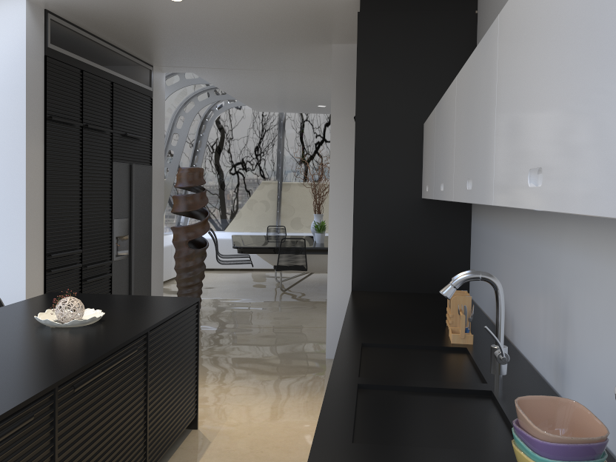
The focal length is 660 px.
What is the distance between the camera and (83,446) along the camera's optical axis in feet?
8.47

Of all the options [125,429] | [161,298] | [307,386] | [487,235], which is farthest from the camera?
[307,386]

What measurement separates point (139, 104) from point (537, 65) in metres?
6.06

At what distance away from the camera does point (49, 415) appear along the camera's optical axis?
2309mm

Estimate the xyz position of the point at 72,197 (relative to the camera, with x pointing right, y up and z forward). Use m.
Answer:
(-1.97, 0.28, 5.46)

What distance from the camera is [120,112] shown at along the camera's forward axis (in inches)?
251

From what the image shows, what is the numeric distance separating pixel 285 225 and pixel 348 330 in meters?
9.87

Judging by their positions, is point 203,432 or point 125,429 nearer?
point 125,429

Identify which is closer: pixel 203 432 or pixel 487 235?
pixel 487 235

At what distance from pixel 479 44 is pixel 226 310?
6.78 metres

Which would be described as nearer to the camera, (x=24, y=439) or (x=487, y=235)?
(x=24, y=439)

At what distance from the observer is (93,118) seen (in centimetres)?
582

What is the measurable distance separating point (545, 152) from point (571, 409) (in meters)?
0.73

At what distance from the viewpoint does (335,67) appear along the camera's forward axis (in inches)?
235

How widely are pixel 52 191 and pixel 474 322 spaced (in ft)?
11.2

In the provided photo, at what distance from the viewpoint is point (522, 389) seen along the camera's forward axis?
2360 millimetres

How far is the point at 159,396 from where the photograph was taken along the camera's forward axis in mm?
3489

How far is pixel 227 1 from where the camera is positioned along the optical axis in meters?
4.67

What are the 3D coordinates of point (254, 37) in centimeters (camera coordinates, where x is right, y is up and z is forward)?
(-47, 171, 576)

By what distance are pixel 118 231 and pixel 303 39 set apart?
2.54 meters

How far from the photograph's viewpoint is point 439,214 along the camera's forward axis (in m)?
4.56

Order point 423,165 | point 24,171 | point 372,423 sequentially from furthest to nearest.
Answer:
point 24,171
point 423,165
point 372,423

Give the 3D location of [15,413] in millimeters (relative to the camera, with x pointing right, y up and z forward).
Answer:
(-928, -578, 2086)
